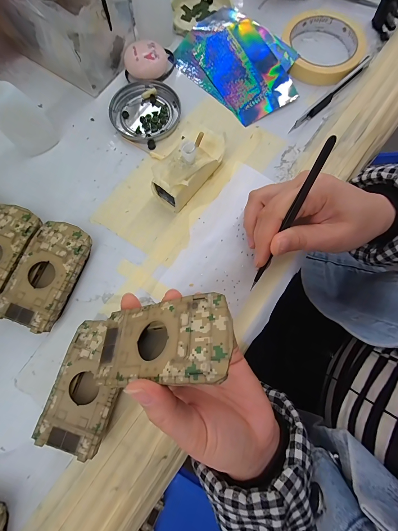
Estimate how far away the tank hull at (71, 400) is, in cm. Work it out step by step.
Edge pixels: (107, 321), (55, 448)
Actual size parallel to the image plane ≈ 11.6 cm
Size in the image = √((107 − 55)² + (448 − 321)²) = 137 px
Focal length ≈ 250 px
Depth = focal length × actual size / size in the image = 250 × 11.6 / 137 = 21.2 cm
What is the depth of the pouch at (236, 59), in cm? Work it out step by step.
Edge pixels: (196, 22), (290, 103)
Actual size parallel to the image plane ≈ 14.6 cm
Size in the image = √((290 − 196)² + (103 − 22)²) = 124 px
Depth = focal length × actual size / size in the image = 250 × 14.6 / 124 = 29.4 cm
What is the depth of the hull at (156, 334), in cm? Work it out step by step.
Edge pixels: (101, 349), (235, 342)
Actual size parallel to the image plane ≈ 8.6 cm
Size in the image = √((235 − 101)² + (349 − 342)²) = 134 px
Depth = focal length × actual size / size in the image = 250 × 8.6 / 134 = 16.0 cm
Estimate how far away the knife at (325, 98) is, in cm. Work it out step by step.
Edge pixels: (288, 133), (371, 59)
Actual size parallel to the image plane ≈ 12.9 cm
Size in the image = √((371 − 288)² + (133 − 59)²) = 111 px
Depth = focal length × actual size / size in the image = 250 × 12.9 / 111 = 29.1 cm
